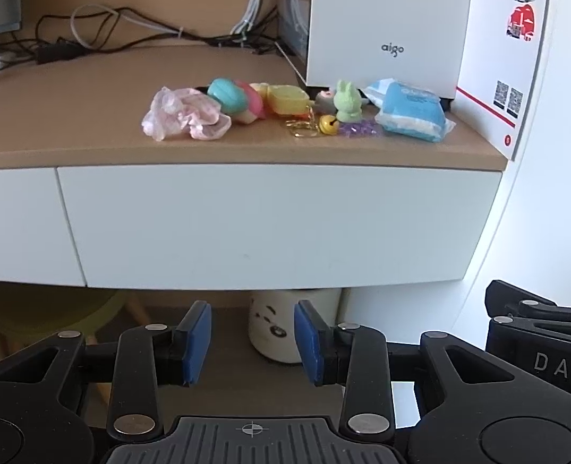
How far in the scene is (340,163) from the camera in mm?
348

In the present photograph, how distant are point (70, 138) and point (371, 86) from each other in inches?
12.57

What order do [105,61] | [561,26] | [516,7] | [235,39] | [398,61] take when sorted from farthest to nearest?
[235,39]
[105,61]
[398,61]
[516,7]
[561,26]

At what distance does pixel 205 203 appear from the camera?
354mm

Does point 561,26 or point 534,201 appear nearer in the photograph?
point 561,26

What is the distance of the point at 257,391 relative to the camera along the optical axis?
0.978m

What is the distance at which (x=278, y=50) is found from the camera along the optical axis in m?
0.680

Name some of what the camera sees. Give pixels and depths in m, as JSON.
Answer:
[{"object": "white drawer", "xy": [277, 224], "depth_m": 0.376}, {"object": "desktop", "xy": [37, 128], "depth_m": 0.349}, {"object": "blue packet", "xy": [409, 115], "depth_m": 0.349}]

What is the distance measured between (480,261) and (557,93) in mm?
217

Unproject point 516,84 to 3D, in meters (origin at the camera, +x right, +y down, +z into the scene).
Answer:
(0.239, -0.145, 0.338)

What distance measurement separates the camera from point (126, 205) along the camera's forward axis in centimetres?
34.5

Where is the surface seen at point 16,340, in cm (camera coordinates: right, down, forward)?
(-54.6, 23.3, 66.6)

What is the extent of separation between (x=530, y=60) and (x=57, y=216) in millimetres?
491

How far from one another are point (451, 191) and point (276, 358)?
0.747 meters

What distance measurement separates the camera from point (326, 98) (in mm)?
389

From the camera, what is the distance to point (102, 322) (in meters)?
0.795

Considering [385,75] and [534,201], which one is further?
[385,75]

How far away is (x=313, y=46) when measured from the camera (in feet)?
1.336
